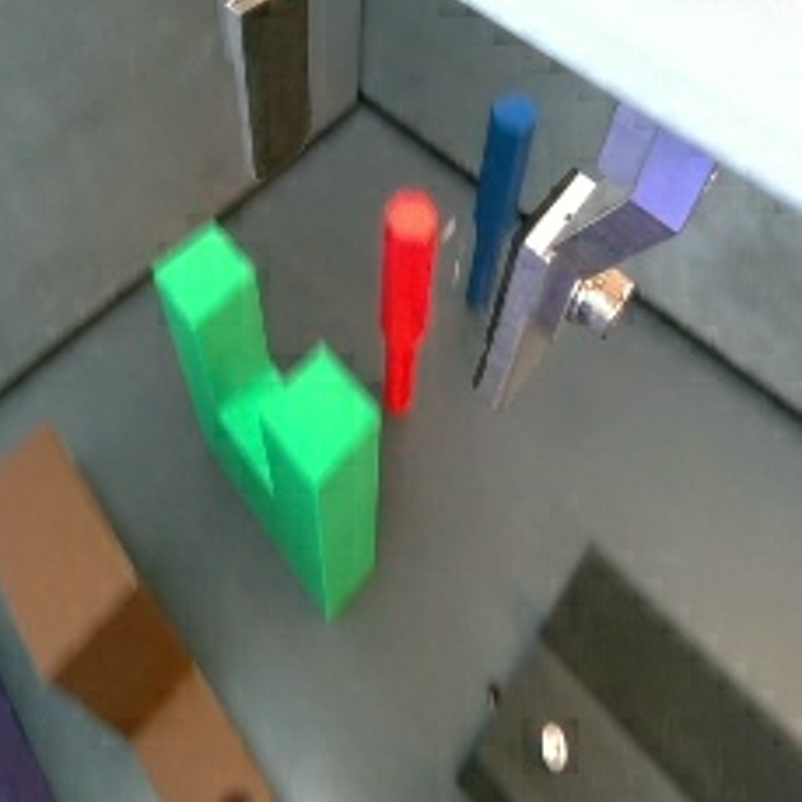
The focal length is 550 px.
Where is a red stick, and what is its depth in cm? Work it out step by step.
Location: (411, 218)
Edges: (383, 301), (429, 301)
Apparent size = 429 - 383 = 46 px
True size: about 2.0 cm
Depth = focal length * true size / apparent size = 550 * 2.0 / 46 = 23.9 cm
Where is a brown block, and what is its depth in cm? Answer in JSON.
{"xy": [89, 621], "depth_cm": 15.3}
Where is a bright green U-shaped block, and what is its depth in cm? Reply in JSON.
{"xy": [302, 446], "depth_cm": 18.0}
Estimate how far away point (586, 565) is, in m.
0.227
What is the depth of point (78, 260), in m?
0.325
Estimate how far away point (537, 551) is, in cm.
26.5
